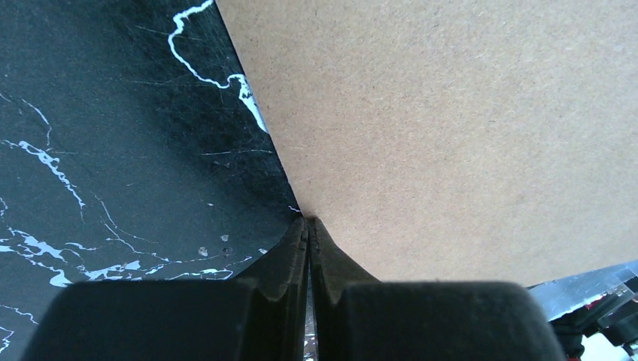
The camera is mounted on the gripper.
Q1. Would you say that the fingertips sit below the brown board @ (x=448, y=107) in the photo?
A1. yes

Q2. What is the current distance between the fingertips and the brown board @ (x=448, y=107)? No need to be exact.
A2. 0.08 m

